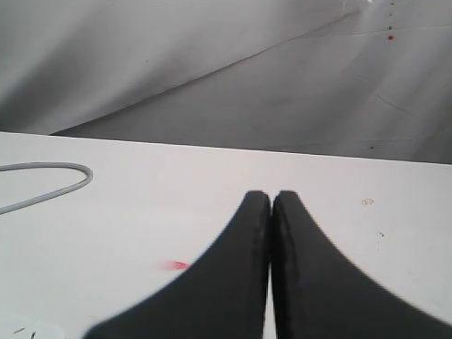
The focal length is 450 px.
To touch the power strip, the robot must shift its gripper 19 centimeters left, 20 centimeters down and 16 centimeters forward.
